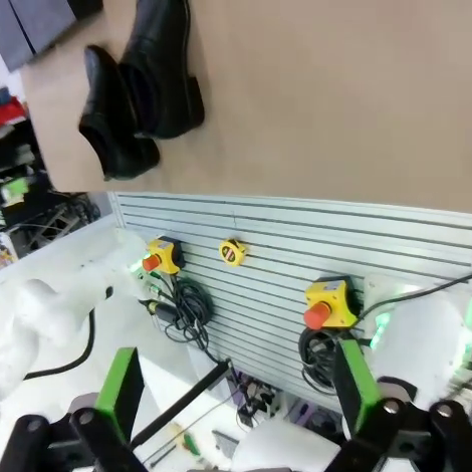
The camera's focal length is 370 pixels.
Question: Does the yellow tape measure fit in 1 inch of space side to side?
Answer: no

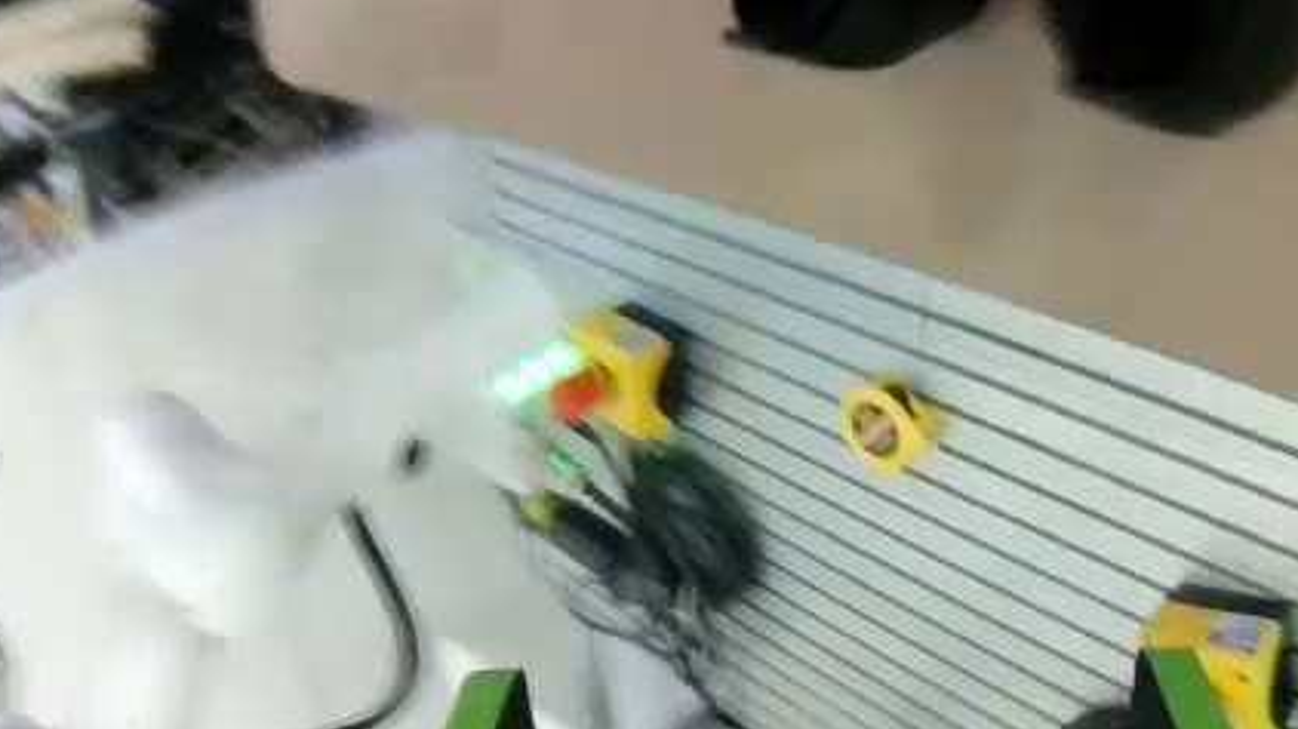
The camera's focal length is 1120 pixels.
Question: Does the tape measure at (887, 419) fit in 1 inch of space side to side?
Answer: no

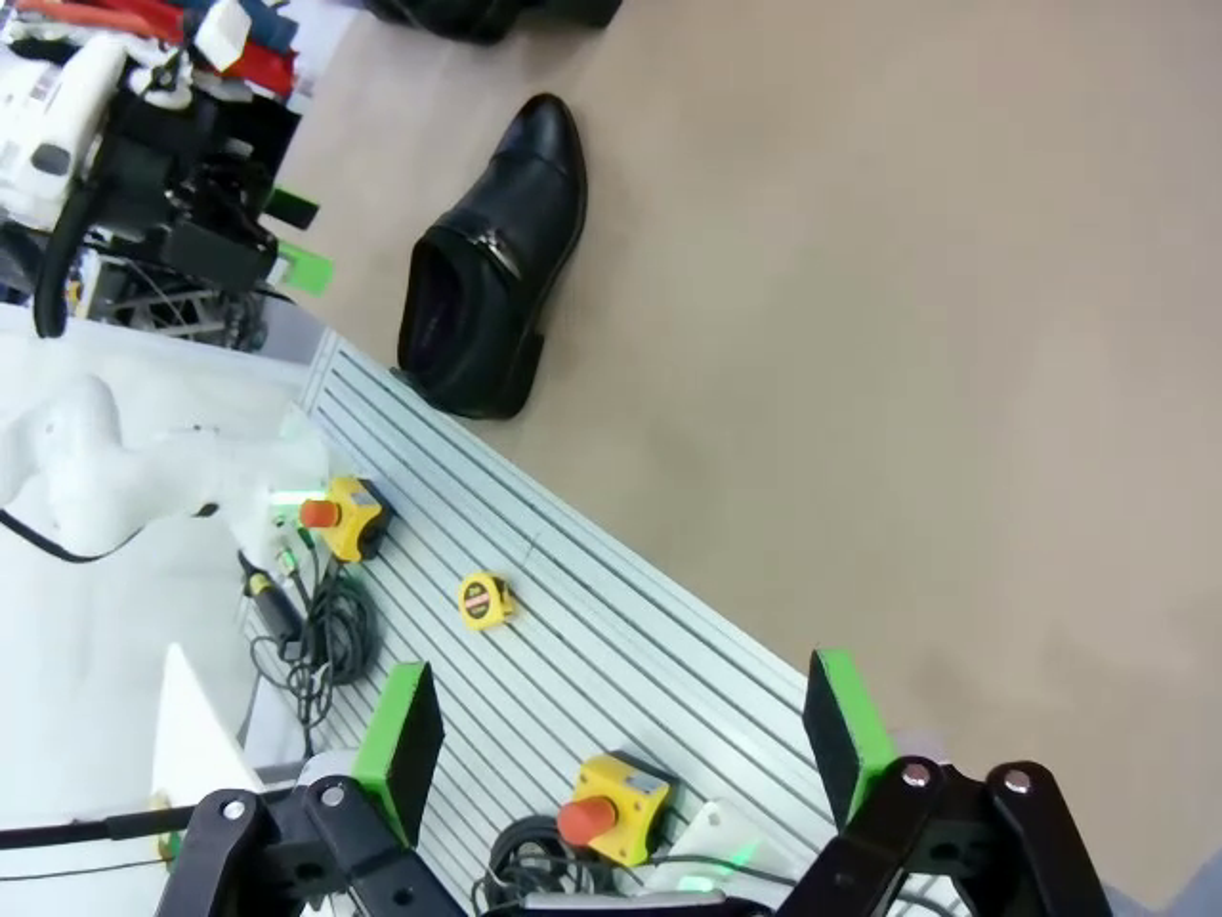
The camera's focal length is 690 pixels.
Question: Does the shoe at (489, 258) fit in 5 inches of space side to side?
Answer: yes

